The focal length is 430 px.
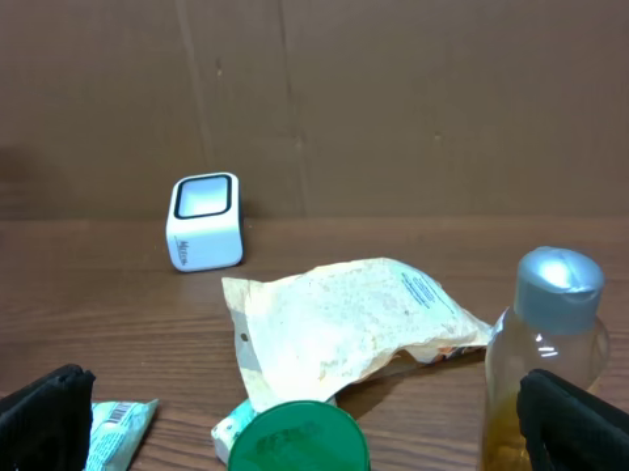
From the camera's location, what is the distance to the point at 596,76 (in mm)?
491

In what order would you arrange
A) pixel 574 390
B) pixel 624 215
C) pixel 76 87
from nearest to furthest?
pixel 574 390 < pixel 624 215 < pixel 76 87

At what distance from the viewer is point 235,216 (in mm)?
520

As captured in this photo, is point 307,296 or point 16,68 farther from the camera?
point 16,68

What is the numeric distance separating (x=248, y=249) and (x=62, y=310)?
9.00 inches

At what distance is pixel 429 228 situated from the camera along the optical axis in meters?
0.57

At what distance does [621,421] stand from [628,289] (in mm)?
424

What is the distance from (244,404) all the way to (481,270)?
0.30m

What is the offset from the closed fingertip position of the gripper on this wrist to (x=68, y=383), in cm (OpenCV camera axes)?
(-5.0, -0.5, -1.0)

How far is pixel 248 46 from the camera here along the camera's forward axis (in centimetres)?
56.3

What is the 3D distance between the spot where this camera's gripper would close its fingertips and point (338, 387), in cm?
20.9

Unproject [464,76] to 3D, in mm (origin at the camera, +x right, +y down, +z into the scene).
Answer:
(185, -197, 522)

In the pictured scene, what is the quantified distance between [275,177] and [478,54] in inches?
12.46

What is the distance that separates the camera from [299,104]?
1.912 feet

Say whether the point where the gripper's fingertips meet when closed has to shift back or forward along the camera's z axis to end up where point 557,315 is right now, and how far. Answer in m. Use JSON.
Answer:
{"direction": "forward", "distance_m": 0.070}

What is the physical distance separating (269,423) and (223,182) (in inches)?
16.00

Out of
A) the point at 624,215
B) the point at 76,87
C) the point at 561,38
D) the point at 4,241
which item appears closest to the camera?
the point at 561,38

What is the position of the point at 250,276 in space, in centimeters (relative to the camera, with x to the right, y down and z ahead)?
(-7.5, 4.9, 50.6)

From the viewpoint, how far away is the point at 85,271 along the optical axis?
0.57 meters

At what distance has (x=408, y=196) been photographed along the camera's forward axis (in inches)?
23.89

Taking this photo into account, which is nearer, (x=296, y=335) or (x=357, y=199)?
(x=296, y=335)

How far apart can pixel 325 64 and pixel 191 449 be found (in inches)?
18.25

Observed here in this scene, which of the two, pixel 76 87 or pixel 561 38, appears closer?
pixel 561 38

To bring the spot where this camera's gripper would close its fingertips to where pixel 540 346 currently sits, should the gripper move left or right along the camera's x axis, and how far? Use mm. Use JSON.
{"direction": "right", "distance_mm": 92}

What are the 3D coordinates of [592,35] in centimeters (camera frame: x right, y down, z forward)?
(31.5, -22.7, 47.5)

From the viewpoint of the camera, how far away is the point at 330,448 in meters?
0.20

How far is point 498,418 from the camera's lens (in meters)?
0.19
